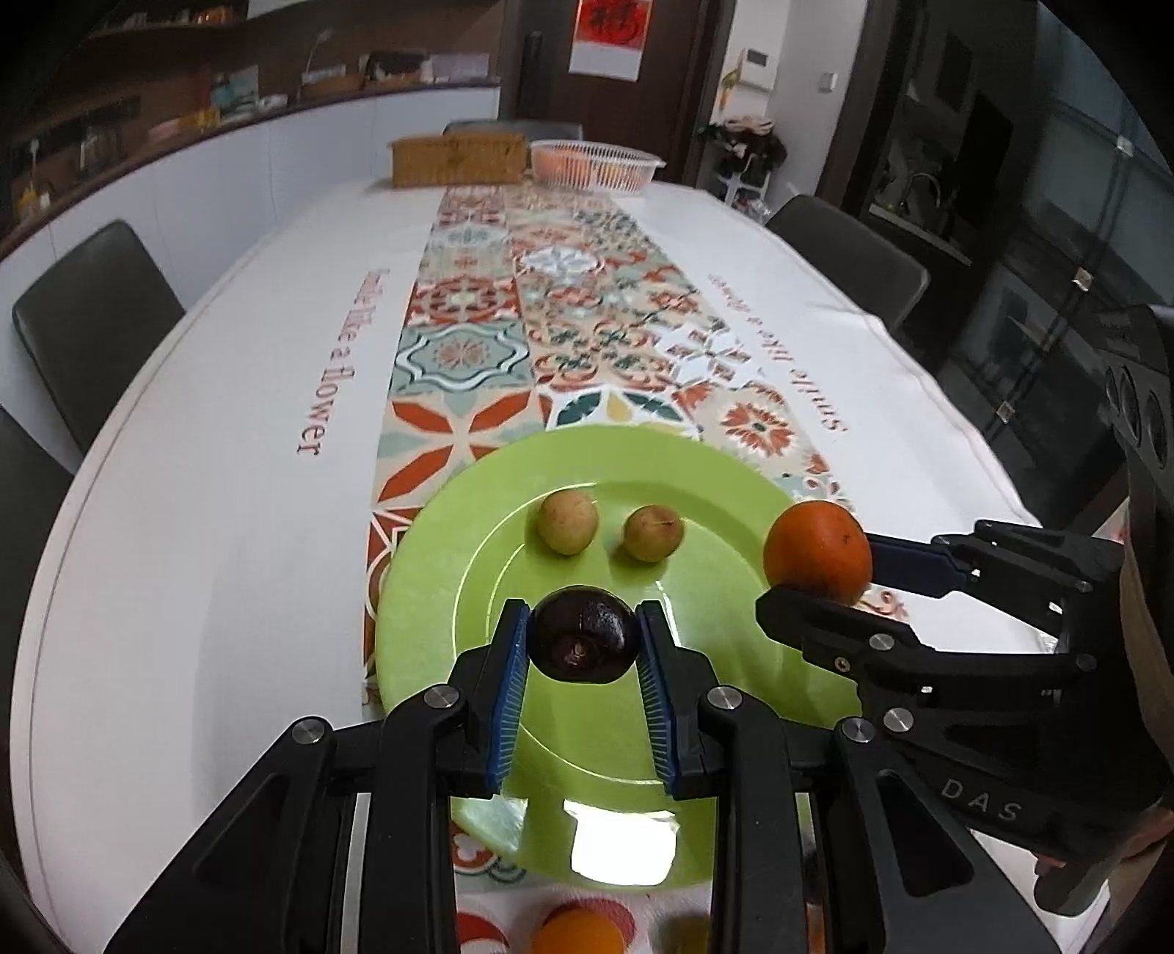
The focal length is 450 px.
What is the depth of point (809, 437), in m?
0.300
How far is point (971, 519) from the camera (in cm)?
27.7
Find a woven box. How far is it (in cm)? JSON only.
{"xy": [462, 157], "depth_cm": 62.2}
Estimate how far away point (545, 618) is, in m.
0.107
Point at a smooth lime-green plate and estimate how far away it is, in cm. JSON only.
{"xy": [585, 806], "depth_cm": 13.3}
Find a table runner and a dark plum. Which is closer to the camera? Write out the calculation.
Table runner: at (548, 316), depth ≈ 35.4 cm
Dark plum: at (585, 634), depth ≈ 10.4 cm
Comparison: 10.4 < 35.4
Answer: dark plum
